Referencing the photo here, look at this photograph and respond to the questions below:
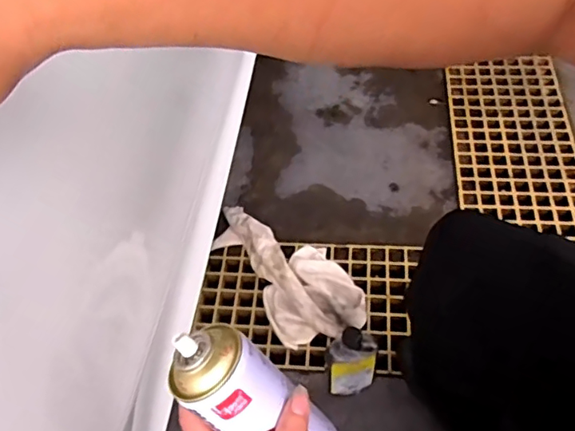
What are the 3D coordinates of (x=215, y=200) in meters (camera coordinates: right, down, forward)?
(-0.118, -0.024, 0.883)

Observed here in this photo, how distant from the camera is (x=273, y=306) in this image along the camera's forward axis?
1054mm

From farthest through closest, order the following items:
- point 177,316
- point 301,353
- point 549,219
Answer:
point 301,353
point 177,316
point 549,219

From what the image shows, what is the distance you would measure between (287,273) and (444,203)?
1.286ft

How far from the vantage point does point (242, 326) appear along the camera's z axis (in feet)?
3.52

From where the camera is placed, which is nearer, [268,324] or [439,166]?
[268,324]

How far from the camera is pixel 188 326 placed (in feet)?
2.62

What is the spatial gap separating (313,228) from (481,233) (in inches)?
25.30

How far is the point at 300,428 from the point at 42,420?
1.094ft

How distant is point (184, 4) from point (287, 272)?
0.88m

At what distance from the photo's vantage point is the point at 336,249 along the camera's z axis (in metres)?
1.14

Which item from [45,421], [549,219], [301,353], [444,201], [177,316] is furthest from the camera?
[444,201]

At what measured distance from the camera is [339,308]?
3.374 feet

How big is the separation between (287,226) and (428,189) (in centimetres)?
35.0

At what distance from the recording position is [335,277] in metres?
1.07

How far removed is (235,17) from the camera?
8.40 inches

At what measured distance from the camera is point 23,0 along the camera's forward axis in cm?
19.0

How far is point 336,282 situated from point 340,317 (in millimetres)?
74

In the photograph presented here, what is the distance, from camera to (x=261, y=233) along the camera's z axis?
3.706ft

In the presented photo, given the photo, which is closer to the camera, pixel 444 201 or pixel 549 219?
pixel 549 219

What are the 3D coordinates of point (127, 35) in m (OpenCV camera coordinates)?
(-0.063, -0.070, 0.212)

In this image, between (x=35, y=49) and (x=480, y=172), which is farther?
(x=480, y=172)

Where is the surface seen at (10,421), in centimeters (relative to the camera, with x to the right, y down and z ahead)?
(-28.3, 21.1, 54.9)
